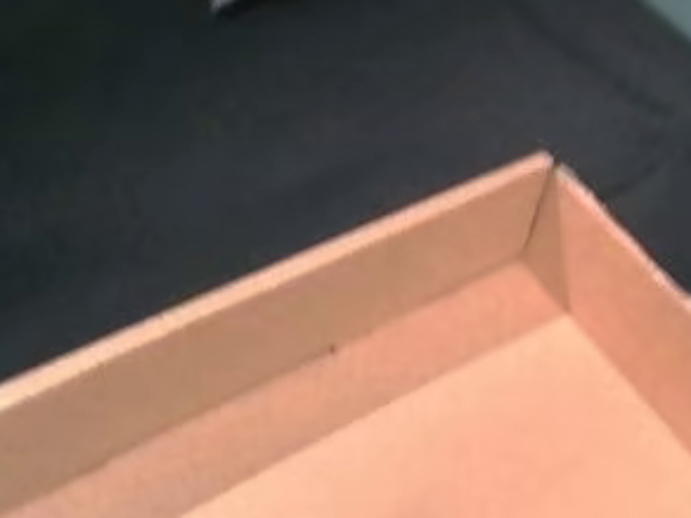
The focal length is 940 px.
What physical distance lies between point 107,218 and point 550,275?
0.417 ft

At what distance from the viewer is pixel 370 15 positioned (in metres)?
0.337

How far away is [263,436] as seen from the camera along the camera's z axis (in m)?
0.233

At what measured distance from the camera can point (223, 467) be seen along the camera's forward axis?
0.748 ft

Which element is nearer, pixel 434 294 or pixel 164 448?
pixel 164 448

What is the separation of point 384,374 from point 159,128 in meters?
0.109

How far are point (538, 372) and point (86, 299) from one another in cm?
12.3

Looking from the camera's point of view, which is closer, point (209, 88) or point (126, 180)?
point (126, 180)

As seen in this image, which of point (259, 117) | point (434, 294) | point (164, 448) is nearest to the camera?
point (164, 448)

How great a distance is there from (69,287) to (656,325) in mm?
155

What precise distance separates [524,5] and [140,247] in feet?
0.576

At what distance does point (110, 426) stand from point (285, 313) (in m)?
0.047

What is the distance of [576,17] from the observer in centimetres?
34.7

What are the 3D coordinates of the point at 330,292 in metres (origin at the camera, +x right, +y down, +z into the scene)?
(-0.003, 0.008, 0.230)

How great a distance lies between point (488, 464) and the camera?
0.766 feet

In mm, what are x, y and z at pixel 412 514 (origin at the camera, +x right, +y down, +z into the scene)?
(17, 62, 224)

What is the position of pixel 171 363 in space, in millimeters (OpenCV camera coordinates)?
(-38, 23, 214)

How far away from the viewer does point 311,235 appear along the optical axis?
277 mm

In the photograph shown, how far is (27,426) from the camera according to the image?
0.199 m

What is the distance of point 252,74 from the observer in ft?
1.029

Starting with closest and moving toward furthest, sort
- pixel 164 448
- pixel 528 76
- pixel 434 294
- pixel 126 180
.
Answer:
pixel 164 448, pixel 434 294, pixel 126 180, pixel 528 76

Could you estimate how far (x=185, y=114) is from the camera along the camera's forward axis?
0.300 metres

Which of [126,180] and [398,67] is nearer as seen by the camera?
[126,180]
